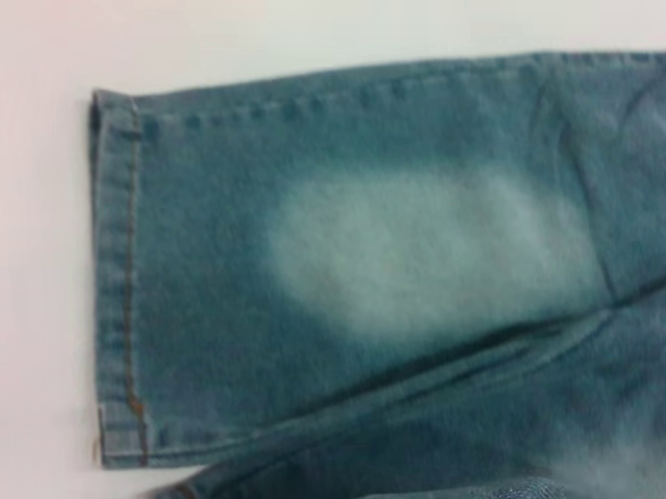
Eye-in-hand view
distance from the stitched cuff near (114, 281) to the spot at (170, 221) is roughly 4.0 cm
The segment joining the spot at (270, 369) and the spot at (634, 467) has a length of 17.8 cm.
The depth of the stitched cuff near (114, 281) is 29.2 cm.
The camera is separated from the spot at (188, 307) by 29.4 cm.
